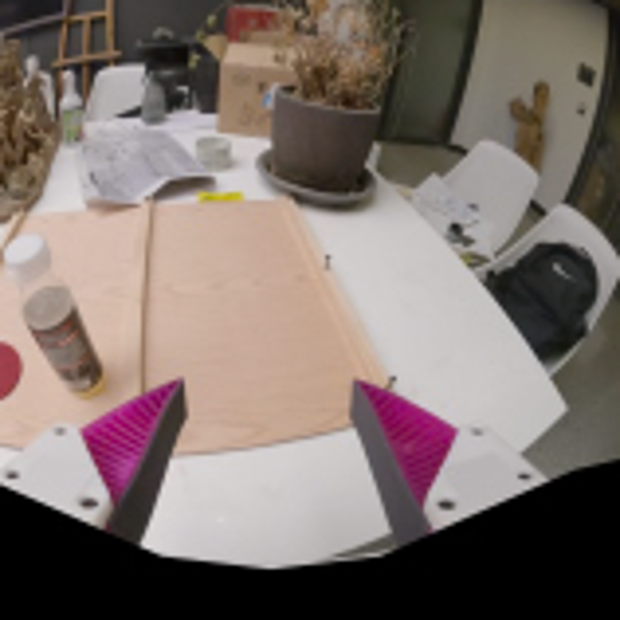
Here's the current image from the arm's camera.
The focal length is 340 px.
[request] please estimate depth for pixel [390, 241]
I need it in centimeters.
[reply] around 63.7 centimeters
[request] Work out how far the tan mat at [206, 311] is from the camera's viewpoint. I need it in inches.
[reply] around 17.0 inches
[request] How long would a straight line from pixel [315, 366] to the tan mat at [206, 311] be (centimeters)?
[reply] around 15.8 centimeters
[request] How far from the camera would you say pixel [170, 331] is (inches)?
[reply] around 15.7 inches
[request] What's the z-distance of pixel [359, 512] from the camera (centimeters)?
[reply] around 29.7 centimeters
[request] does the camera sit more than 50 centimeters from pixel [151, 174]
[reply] yep
